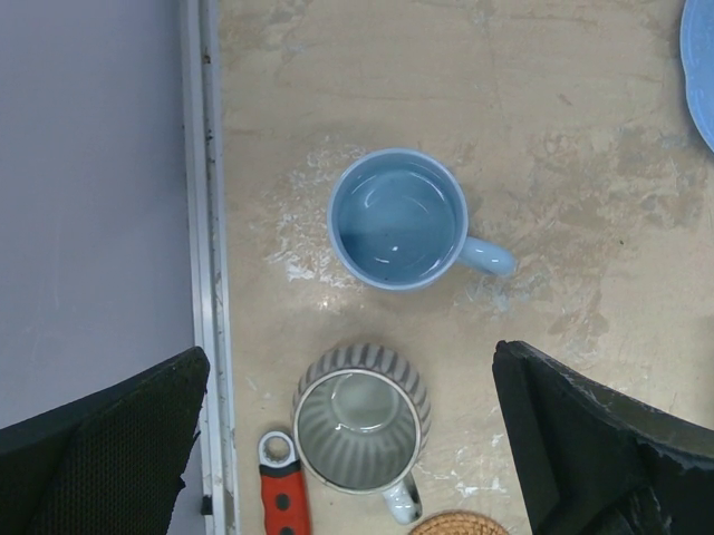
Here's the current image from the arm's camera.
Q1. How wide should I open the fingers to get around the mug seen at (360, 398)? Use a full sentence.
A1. To grasp the mug seen at (360, 398), the gripper must open about 3.5 inches.

